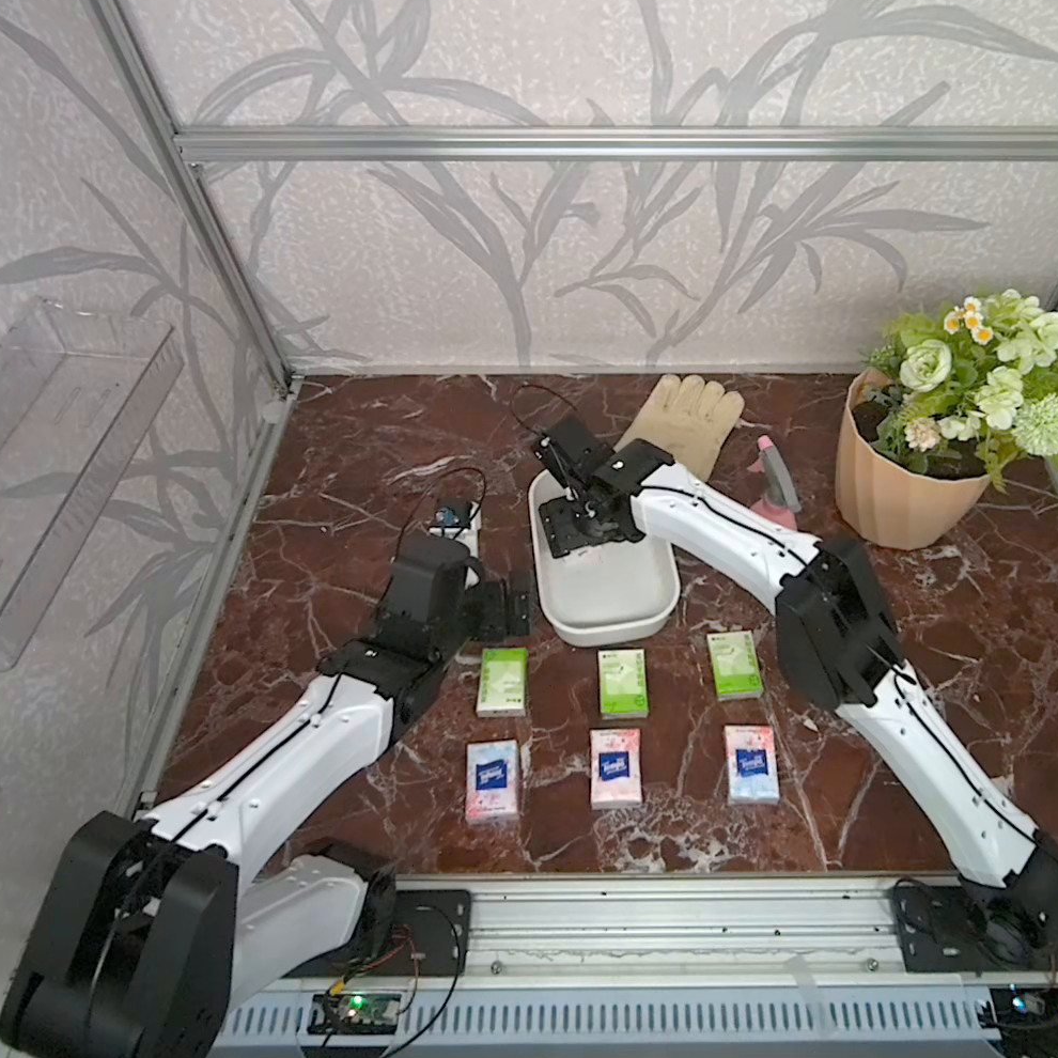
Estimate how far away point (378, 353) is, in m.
1.249
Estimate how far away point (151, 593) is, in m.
0.949
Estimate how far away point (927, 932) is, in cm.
74.3
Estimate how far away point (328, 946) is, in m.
0.611
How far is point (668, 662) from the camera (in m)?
0.932
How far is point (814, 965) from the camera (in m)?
0.741
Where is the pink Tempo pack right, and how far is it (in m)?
(615, 751), 0.835 m
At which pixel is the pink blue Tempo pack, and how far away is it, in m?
(493, 767), 0.824 m
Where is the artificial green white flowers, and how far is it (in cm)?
(934, 397), 83.9 cm
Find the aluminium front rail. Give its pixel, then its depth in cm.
(634, 935), 76.1 cm
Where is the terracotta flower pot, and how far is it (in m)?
(904, 508), 0.924 m
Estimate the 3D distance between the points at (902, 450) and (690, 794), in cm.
45.9
